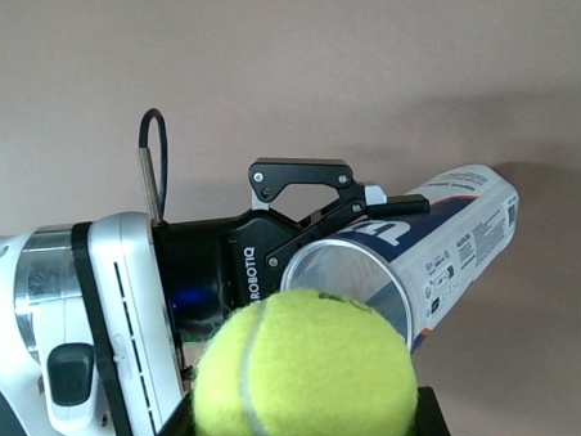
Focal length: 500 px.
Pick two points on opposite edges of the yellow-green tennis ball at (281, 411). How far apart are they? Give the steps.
Real size ≈ 5.7 cm
Opposite edges: (193, 411), (415, 411)
Size in pixels = 415 - 193 = 222 px
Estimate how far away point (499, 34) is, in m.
0.352
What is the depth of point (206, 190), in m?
0.590
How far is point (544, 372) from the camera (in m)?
0.404
